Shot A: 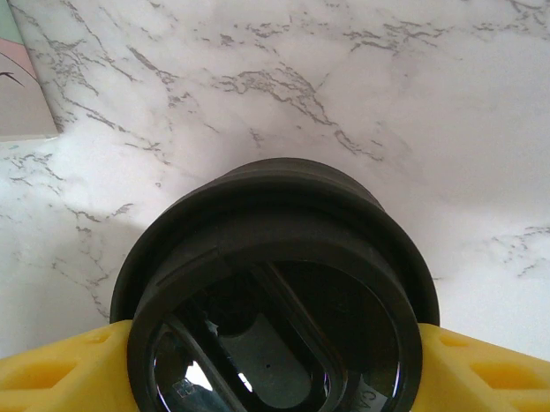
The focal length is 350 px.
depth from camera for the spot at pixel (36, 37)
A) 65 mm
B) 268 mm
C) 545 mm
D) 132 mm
D)
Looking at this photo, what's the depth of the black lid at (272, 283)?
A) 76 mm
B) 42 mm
A)
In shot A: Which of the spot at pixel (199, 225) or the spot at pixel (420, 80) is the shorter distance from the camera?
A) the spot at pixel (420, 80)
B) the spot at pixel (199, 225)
B)
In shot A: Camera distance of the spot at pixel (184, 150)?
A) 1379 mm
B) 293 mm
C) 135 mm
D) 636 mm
C)
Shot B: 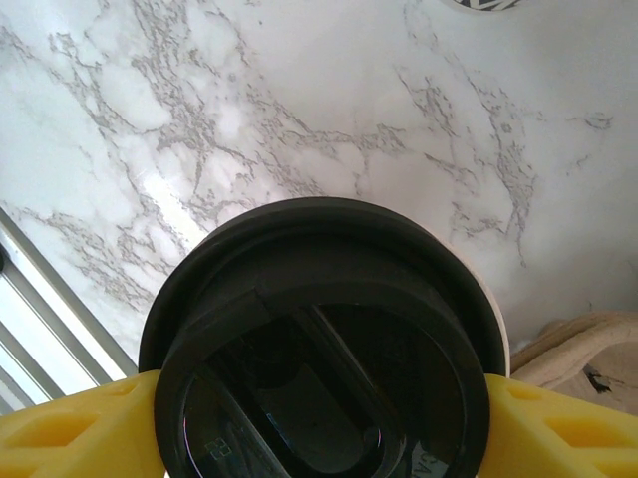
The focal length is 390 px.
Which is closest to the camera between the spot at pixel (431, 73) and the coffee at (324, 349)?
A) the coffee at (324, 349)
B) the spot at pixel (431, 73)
A)
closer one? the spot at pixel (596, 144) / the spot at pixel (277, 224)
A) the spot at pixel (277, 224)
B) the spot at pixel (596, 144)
A)
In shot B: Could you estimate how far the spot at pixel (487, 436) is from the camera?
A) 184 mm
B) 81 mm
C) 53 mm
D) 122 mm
B)
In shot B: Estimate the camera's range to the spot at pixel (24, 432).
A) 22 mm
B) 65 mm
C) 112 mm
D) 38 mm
B)
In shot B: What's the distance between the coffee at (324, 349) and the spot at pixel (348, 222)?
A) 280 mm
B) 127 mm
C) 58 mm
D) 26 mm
D)
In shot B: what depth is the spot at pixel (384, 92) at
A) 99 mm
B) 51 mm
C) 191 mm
C)
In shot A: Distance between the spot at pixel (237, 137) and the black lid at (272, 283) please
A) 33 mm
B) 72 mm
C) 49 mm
B)
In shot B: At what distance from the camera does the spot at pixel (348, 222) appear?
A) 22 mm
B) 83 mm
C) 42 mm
B)
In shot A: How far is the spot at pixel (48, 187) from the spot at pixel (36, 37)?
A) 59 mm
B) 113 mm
A)
